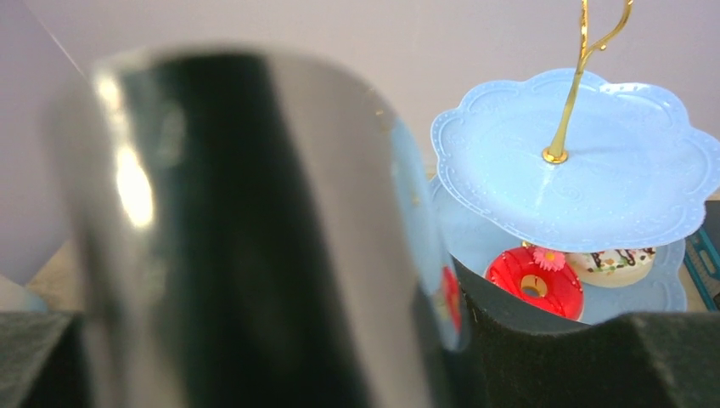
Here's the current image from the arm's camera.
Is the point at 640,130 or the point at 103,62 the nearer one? the point at 640,130
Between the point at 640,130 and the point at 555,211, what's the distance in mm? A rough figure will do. 85 millimetres
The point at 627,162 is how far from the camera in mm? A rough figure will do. 215 millimetres
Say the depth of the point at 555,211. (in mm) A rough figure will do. 204 millimetres
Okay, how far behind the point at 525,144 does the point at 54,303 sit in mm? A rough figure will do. 230 millimetres
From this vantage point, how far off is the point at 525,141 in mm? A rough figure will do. 242 millimetres
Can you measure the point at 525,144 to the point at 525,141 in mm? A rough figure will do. 4 millimetres
